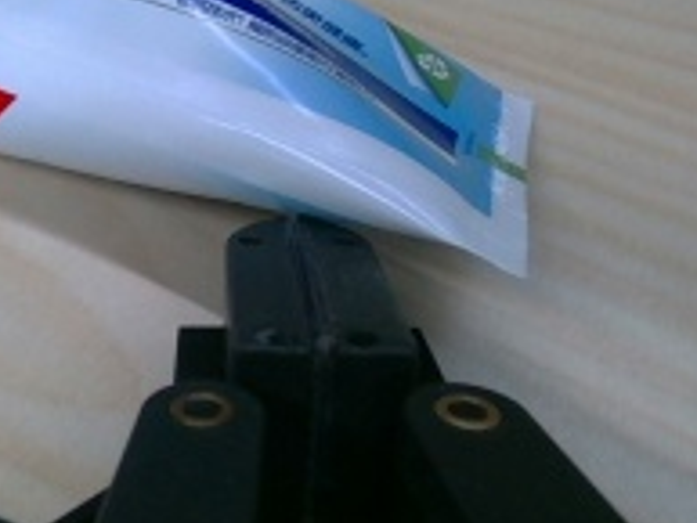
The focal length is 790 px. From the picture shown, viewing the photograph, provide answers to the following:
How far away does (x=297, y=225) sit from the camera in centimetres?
9.6

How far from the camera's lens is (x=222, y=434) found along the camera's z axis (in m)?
0.07

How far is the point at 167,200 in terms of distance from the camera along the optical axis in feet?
0.42

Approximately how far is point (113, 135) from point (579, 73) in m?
0.09

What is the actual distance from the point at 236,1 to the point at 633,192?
0.08m

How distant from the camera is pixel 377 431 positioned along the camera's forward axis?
78 millimetres

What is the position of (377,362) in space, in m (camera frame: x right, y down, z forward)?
(0.002, 0.009, 0.076)

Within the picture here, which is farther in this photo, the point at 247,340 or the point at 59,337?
the point at 59,337

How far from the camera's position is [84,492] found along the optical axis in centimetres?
11.0

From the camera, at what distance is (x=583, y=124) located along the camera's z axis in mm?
144

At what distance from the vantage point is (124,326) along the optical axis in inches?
4.73

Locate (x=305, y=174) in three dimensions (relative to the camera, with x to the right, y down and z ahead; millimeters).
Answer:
(-5, -10, 89)

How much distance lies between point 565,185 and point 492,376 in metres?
0.04

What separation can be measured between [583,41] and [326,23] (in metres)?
0.07

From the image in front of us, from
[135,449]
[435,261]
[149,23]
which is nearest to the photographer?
[135,449]

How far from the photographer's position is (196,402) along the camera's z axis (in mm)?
72

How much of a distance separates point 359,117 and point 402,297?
0.144ft

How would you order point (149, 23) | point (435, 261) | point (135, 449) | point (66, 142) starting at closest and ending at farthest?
1. point (135, 449)
2. point (149, 23)
3. point (66, 142)
4. point (435, 261)

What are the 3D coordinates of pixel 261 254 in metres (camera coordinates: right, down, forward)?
(-0.010, -0.001, 0.091)

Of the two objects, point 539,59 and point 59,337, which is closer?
point 59,337

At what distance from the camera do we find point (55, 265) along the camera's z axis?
0.402 feet

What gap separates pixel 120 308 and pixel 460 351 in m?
0.05

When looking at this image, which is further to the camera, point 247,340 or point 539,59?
point 539,59
